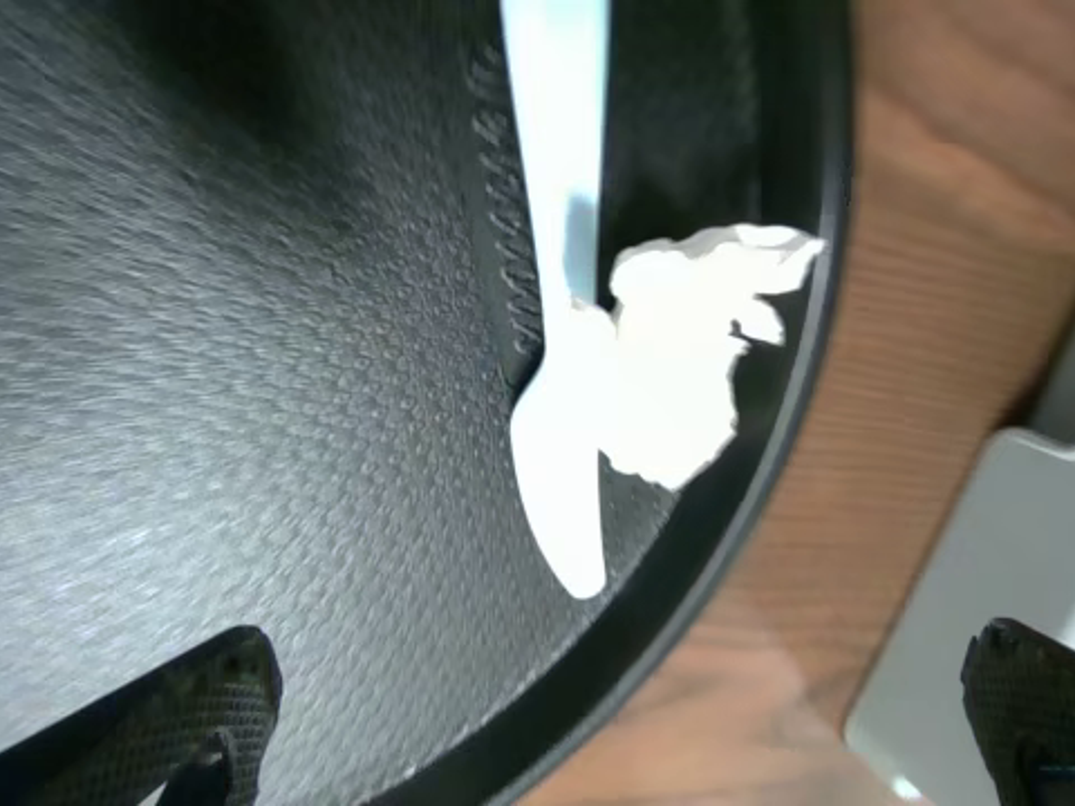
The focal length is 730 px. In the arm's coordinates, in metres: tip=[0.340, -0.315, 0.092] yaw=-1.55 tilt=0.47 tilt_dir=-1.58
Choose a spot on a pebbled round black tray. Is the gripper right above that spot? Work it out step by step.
Pebbled round black tray: at (222, 339)
Going straight down, the gripper lands at: (437, 379)
Error right in the picture ≈ -0.043 m
Error up in the picture ≈ 0.017 m
Picture right, in the arm's axes = (cos(yaw), sin(yaw)) = (cos(-1.55), sin(-1.55)) = (0.021, -1.000)
Picture up, in the arm's axes = (-sin(yaw), cos(yaw)) = (1.000, 0.021)
Move = error right * picture right + error up * picture up = -0.043 * (0.021, -1.000) + 0.017 * (1.000, 0.021) = (0.016, 0.043) m
Goal = tip + move = (0.340, -0.315) + (0.016, 0.043) = (0.356, -0.272) m
Distance to move = sqrt(0.016^2 + 0.043^2) = 0.046 m
Lined up (within 0.02 m)? 0.046 >= 0.02, so no
